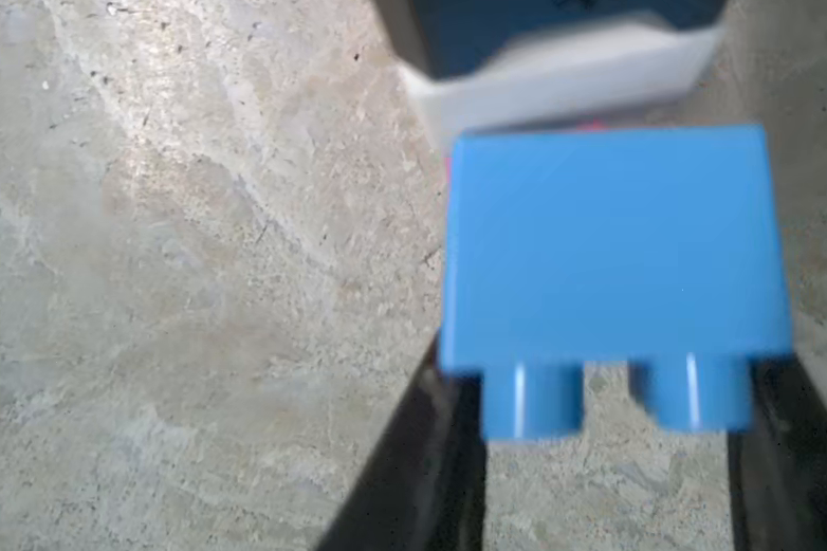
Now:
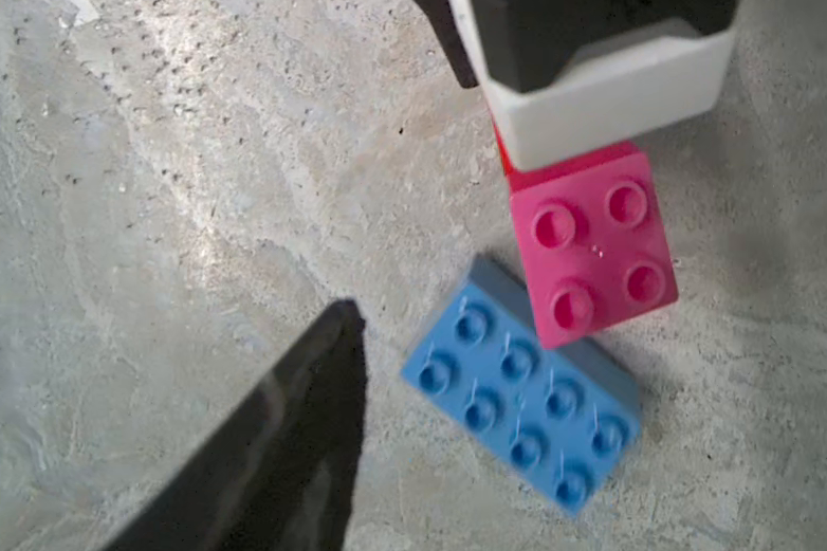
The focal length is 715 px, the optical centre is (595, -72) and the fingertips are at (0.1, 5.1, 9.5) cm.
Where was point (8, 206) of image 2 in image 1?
out of view
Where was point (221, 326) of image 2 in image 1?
[149, 239]
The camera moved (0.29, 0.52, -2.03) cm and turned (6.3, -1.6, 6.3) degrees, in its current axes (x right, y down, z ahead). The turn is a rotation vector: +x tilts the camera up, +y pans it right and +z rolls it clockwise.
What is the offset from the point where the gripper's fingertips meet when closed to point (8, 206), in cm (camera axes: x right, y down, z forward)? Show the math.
In image 1: out of view, so can't triangulate
Depth by eye ≈ 21.3 cm
Right of the camera ≈ -17.6 cm
Down from the camera ≈ 7.8 cm
From the fingertips = (right, down, depth) − fingertips = (-17.6, 7.8, 21.3) − (0.1, 5.1, 9.5) = (-17.7, 2.7, 11.8) cm
Between the fingers? no
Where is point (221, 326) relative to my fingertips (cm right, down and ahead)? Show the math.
In image 1: (149, 239)
Lens distortion: small, but non-square pixels can throw off triangulation
Depth by eye ≈ 21.5 cm
Right of the camera ≈ -11.3 cm
Down from the camera ≈ 11.2 cm
From the fingertips = (right, down, depth) − fingertips = (-11.3, 11.2, 21.5) − (0.1, 5.1, 9.5) = (-11.4, 6.1, 12.0) cm
Between the fingers? no
